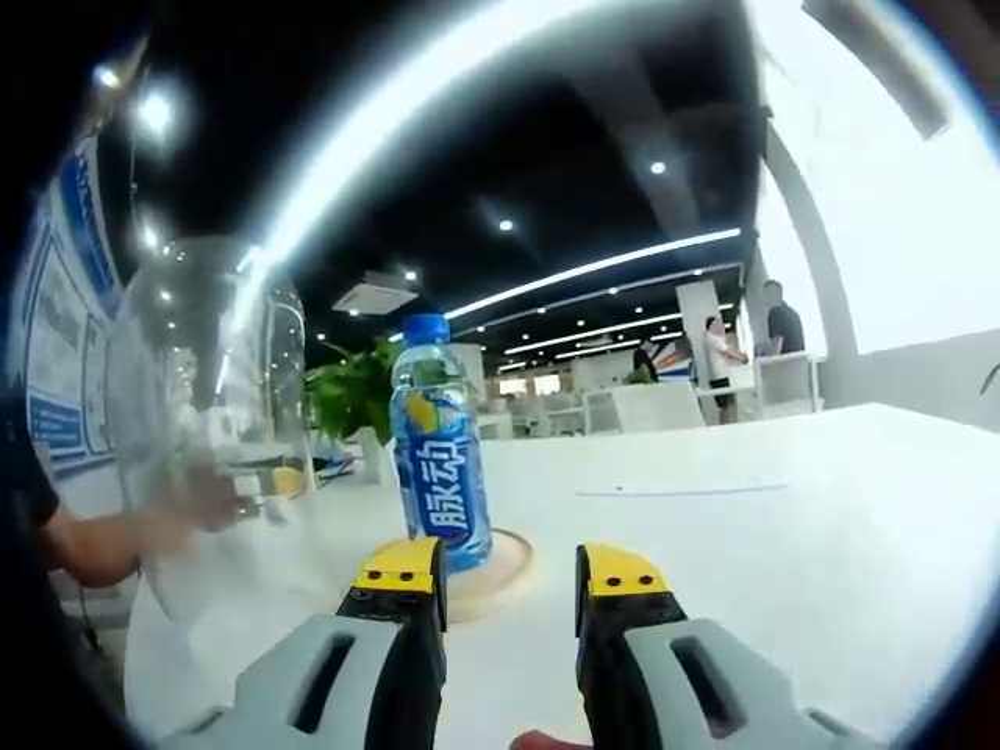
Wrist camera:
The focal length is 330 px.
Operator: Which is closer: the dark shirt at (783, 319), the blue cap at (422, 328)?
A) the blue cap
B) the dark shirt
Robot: A) the blue cap
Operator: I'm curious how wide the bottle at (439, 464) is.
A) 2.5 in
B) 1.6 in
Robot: A) 2.5 in
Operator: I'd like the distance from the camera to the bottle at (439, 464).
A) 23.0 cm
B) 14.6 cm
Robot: A) 23.0 cm
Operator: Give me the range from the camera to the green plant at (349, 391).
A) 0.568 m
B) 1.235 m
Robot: A) 0.568 m
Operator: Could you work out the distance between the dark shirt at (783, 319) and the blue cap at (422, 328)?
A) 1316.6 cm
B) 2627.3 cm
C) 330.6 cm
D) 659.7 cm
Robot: C) 330.6 cm
